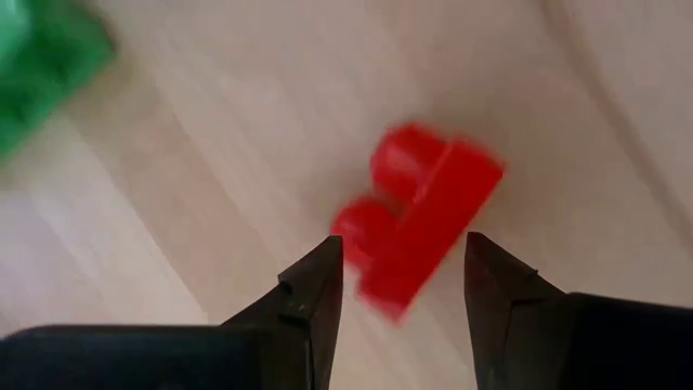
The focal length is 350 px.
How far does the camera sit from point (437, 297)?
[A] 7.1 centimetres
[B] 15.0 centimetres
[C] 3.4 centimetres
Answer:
B
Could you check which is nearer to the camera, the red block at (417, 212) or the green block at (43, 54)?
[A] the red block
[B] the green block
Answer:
A
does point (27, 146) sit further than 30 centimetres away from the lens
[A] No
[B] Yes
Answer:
A
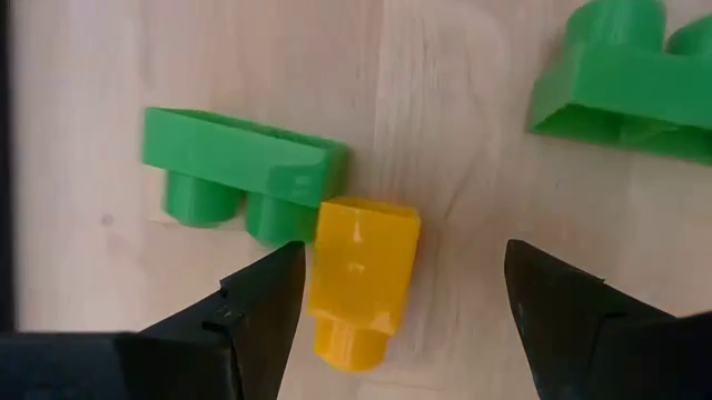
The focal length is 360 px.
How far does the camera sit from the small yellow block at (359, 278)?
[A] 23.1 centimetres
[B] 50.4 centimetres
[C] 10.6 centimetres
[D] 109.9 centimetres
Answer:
C
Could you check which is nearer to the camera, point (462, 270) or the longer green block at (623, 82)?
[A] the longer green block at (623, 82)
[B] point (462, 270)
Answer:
A
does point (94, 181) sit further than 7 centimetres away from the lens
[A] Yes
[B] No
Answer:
A
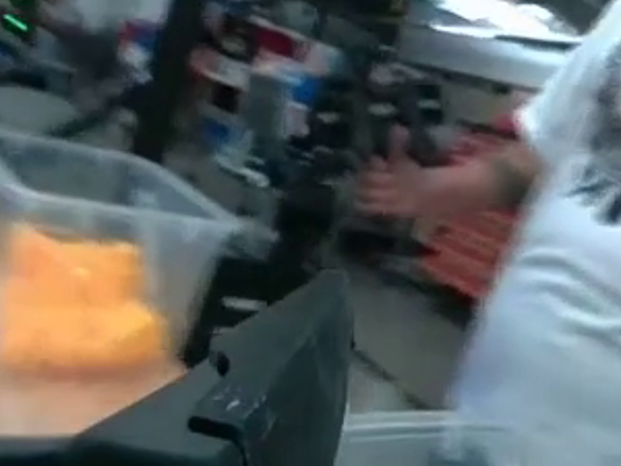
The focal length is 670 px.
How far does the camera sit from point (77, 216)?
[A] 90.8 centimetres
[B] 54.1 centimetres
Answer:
B
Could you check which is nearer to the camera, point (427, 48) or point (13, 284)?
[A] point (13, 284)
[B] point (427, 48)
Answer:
A
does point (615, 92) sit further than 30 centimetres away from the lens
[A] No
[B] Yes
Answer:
B
